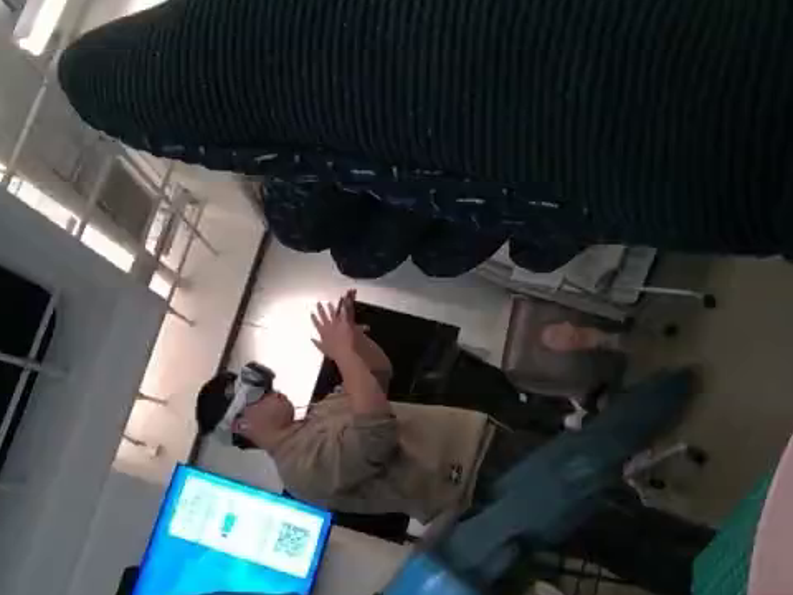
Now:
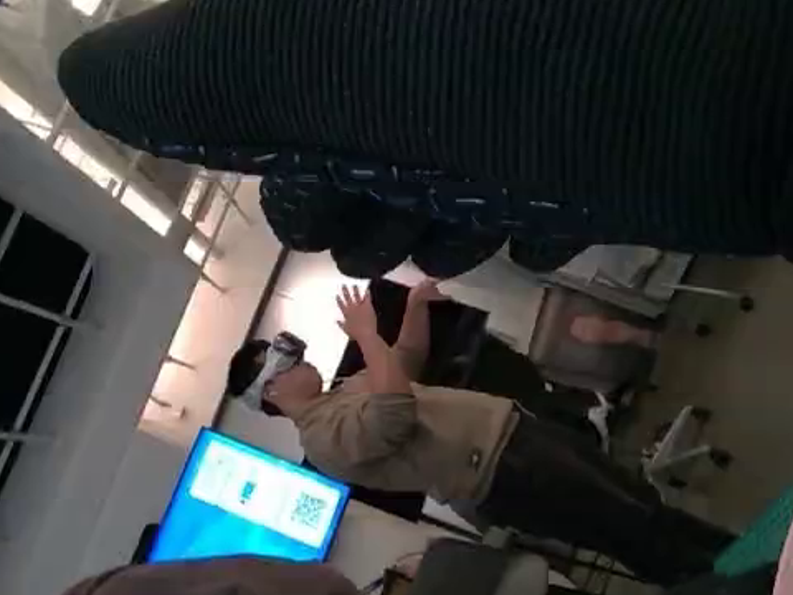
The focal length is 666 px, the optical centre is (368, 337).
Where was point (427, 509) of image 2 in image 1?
[411, 530]
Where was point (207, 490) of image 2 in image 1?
[186, 527]
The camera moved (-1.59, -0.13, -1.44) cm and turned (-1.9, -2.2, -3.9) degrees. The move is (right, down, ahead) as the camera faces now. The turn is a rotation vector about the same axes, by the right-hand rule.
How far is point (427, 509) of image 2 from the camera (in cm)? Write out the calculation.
Same point in image 1: (411, 530)
Lens distortion: small
Corrected for the turn = (411, 530) rotated by (1.9, 2.2, 3.9) degrees = (424, 510)
Disparity in x = 424 - 427 = -3 px, too small to triangulate
Depth by eye ≈ 399.4 cm
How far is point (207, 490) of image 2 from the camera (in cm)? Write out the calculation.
Same point in image 1: (186, 527)
Lens distortion: small
Corrected for the turn = (186, 527) rotated by (1.9, 2.2, 3.9) degrees = (203, 490)
Disparity in x = 203 - 207 = -4 px, too small to triangulate
Depth by eye ≈ 322.2 cm
